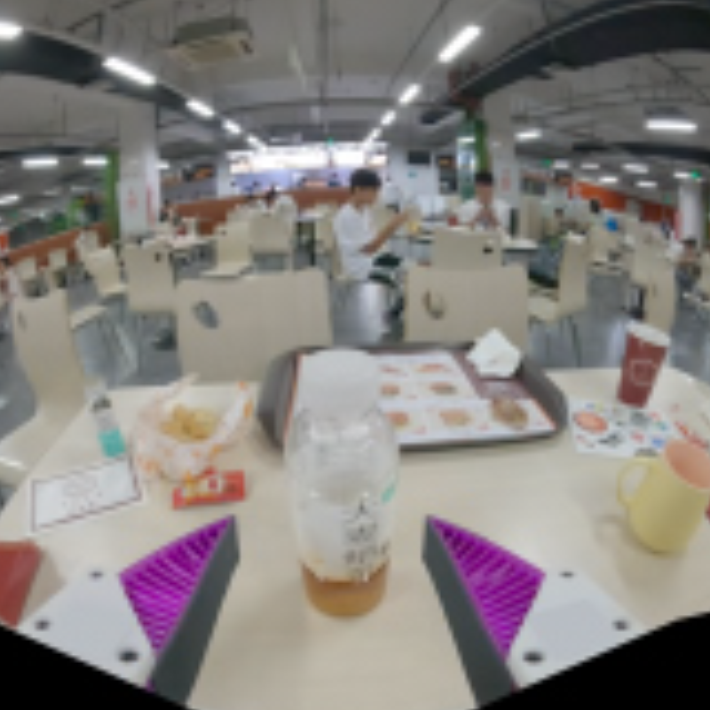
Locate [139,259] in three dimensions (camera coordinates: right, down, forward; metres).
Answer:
(-1.237, -0.577, 1.961)

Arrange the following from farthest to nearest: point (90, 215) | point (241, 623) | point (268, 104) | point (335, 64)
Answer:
1. point (90, 215)
2. point (268, 104)
3. point (335, 64)
4. point (241, 623)

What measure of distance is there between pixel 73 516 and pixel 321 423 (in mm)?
361

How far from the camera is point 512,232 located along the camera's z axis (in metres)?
2.55

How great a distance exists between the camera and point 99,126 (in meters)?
5.47

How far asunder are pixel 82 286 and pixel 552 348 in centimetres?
739.2

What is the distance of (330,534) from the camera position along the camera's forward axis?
8.11 inches

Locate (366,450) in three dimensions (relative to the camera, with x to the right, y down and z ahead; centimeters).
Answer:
(0.6, 4.9, 19.8)

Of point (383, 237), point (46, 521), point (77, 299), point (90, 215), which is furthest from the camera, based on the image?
point (90, 215)

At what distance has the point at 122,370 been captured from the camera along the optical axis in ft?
9.50

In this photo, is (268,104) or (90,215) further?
(90,215)

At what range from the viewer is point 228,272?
3.12 metres

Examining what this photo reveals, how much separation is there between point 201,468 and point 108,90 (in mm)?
5873

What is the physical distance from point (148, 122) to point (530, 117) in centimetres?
792.7

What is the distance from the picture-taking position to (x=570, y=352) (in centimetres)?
279.0

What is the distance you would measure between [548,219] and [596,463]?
7.67 metres

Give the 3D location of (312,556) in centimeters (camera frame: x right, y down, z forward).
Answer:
(-2.6, 12.8, 22.3)

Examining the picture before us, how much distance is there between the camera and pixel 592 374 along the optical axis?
627mm

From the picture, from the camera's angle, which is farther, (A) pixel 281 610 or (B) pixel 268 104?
(B) pixel 268 104

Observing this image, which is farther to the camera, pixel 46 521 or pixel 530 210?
pixel 530 210

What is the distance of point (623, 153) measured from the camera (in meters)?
6.75

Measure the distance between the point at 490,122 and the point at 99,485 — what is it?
8.12 meters

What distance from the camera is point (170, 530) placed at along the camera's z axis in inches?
13.16
